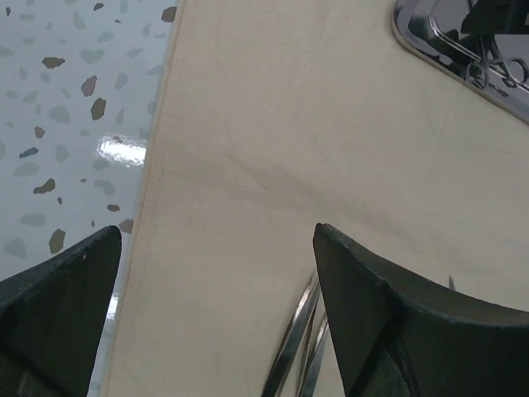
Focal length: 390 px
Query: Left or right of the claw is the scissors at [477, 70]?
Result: right
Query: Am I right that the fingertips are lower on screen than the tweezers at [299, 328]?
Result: No.
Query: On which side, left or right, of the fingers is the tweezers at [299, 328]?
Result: right
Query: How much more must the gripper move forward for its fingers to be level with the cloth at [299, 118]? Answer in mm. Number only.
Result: 188
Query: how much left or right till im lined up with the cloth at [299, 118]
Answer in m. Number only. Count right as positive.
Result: 0.065
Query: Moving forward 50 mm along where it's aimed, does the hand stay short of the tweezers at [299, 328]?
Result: No.
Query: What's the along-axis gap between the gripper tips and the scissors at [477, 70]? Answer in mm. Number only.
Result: 238
